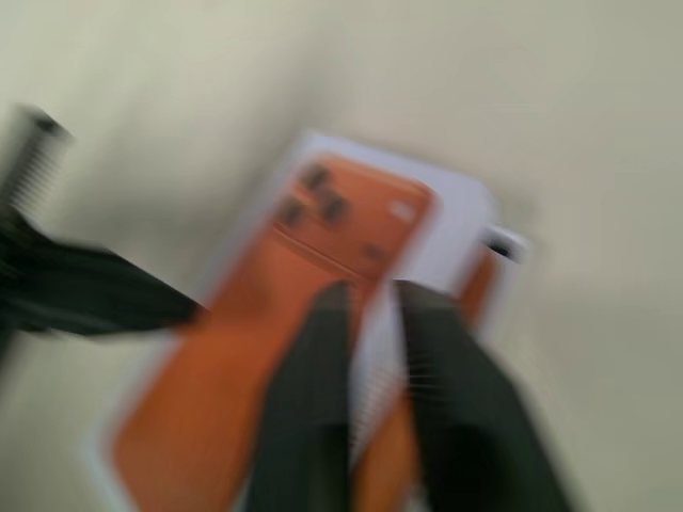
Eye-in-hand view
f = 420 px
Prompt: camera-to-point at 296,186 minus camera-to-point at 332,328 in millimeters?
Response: Around 111mm.

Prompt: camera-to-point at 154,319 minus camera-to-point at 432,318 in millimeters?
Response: Around 68mm.

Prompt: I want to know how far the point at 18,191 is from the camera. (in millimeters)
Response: Around 144mm.

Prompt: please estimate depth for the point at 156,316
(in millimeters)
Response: Around 145mm.

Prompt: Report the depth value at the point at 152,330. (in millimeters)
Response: Around 145mm.

